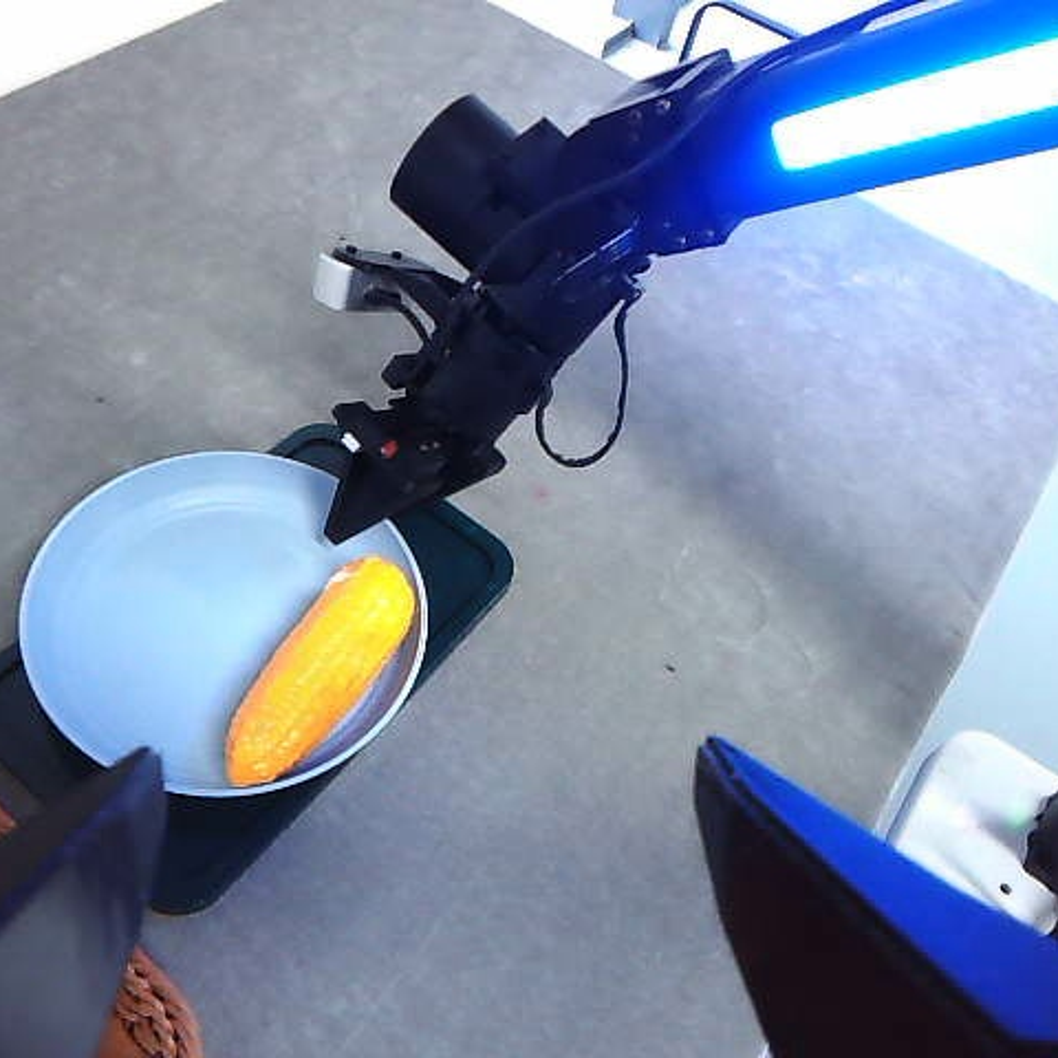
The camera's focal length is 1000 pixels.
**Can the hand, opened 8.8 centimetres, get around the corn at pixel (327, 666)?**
Yes.

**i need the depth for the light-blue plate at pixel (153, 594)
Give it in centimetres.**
53.9 centimetres.

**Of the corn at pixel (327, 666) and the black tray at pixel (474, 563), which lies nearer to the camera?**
The corn.

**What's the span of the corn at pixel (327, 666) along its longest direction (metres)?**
0.136 metres.

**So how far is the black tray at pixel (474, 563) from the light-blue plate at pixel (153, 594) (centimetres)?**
18.1 centimetres.

